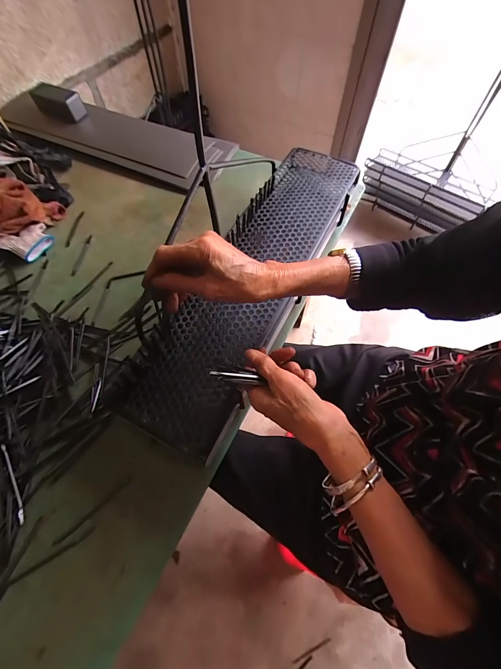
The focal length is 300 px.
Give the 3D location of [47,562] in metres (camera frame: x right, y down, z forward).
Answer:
(-0.245, 0.275, 0.360)

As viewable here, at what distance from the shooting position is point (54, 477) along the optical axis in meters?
0.41

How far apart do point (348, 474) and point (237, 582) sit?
829 millimetres

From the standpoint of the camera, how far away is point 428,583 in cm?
23.0

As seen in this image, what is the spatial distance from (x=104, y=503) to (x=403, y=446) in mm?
385

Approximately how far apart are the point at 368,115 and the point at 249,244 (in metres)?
1.15

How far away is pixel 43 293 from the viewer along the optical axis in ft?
1.83

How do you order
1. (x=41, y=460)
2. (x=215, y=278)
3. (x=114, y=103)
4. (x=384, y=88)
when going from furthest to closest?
(x=114, y=103) > (x=384, y=88) > (x=41, y=460) > (x=215, y=278)

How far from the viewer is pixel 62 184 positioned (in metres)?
0.73

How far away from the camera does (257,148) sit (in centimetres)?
213.1

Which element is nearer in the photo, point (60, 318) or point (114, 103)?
point (60, 318)

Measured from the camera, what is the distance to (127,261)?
1.942 feet

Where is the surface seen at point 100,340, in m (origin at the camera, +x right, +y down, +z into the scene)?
(-0.256, 0.010, 0.508)

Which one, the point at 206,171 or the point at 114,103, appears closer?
the point at 206,171

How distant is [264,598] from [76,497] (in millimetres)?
717

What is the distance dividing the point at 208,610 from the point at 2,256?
1.00 m

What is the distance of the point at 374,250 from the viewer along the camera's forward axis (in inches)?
14.89

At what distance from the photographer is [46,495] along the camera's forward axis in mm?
396

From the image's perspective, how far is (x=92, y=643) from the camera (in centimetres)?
31.6

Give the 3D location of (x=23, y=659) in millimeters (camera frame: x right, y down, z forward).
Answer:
(-246, 350, 322)

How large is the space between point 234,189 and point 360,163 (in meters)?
0.99

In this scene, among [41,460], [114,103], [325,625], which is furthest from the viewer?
[114,103]

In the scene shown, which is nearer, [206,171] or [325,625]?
[206,171]
